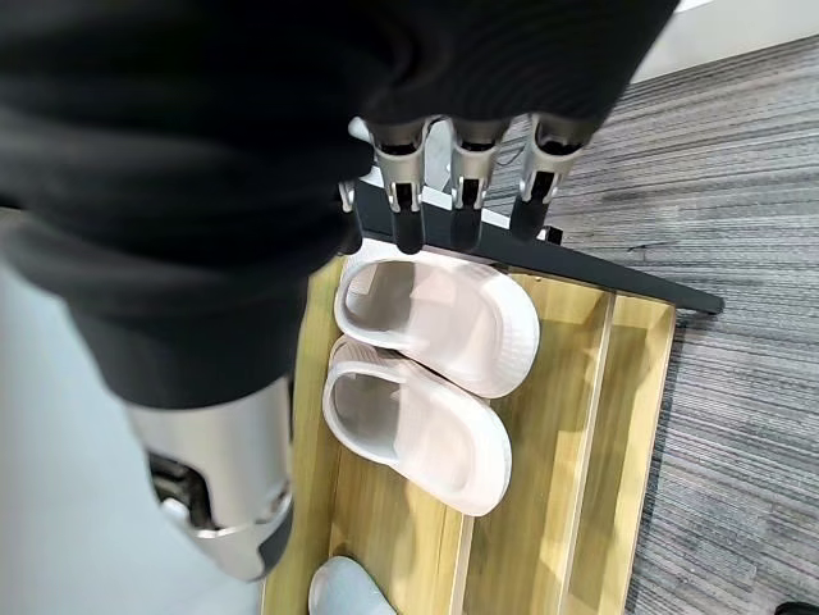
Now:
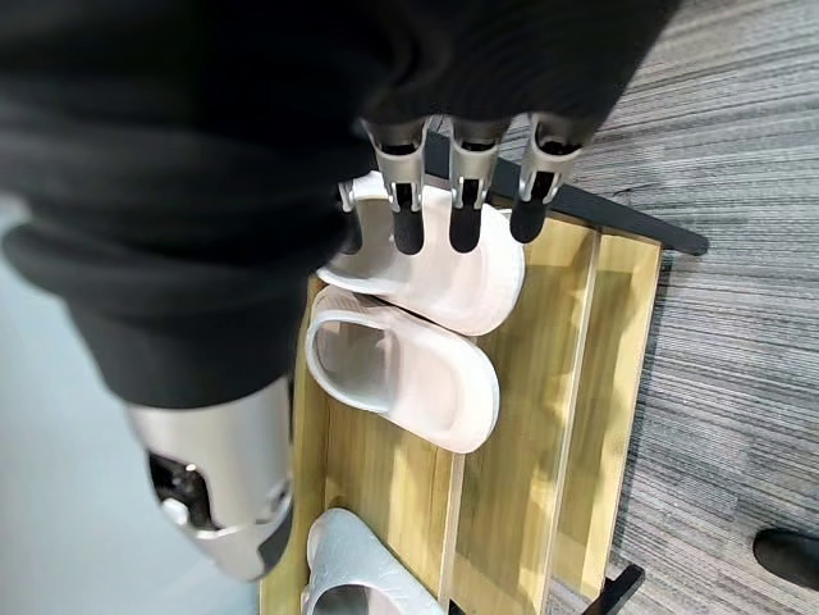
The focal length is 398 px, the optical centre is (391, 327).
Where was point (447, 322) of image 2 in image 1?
[461, 382]
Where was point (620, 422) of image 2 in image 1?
[634, 481]
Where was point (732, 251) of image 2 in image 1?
[748, 313]
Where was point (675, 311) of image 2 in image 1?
[690, 369]
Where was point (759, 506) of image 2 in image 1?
[779, 578]
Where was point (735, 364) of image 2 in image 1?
[752, 426]
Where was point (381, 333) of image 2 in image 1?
[397, 386]
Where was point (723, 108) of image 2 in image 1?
[737, 174]
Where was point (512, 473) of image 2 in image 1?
[522, 530]
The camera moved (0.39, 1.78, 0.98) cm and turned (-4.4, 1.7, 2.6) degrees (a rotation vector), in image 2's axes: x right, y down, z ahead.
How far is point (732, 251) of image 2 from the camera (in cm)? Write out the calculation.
Match in image 1: (748, 313)
Lens distortion: small
With the camera's turn undone = (748, 313) rotated by (4.4, -1.7, -2.6) degrees = (728, 267)
Parallax in y = 267 - 251 = 16 px
Pixels from centre = 267 - 327 = -60 px
Depth = (focal length · move down - pixels from centre · move ahead) / parallax = (398 · 1.78 - (-60) · 0.98) / 16 = (708.44 - (-58.8)) / 16 = 767.24 / 16 = 48.0 cm
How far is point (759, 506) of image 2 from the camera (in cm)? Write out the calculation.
Match in image 1: (779, 578)
Lens distortion: too large to triangulate
Depth ≈ 47.4 cm
